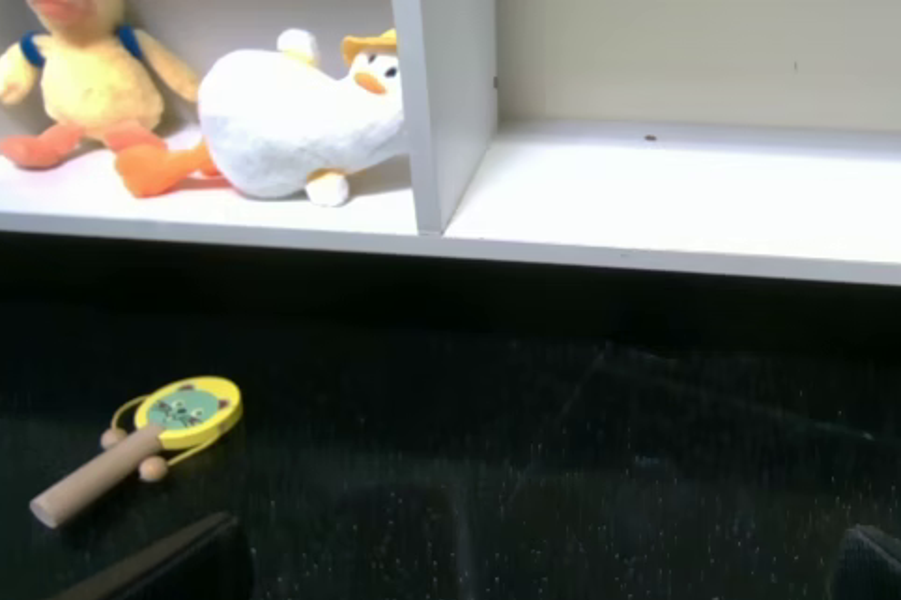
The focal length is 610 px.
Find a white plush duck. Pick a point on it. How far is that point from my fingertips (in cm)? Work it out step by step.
Where the fingertips would meet: pixel (544, 530), depth: about 9.9 cm
White plush duck: pixel (294, 122), depth: about 30.7 cm
Ahead = object depth - fingertip depth = 30.7 - 9.9 = 20.8 cm
Right of the fingertips: about -12.5 cm
Down from the fingertips: about -14.1 cm
Straight-line distance = sqrt(ahead^2 + right^2 + down^2) = sqrt(20.8^2 + (-12.5)^2 + (-14.1)^2) = 28.1 cm
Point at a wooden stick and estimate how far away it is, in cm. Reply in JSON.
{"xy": [141, 445], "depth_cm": 29.6}
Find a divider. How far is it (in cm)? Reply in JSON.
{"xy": [447, 113], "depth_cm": 31.6}
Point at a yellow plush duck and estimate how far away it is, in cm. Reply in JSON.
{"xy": [75, 75], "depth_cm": 37.4}
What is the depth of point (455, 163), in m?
0.331
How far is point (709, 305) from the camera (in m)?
0.422
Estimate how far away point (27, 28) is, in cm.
41.0
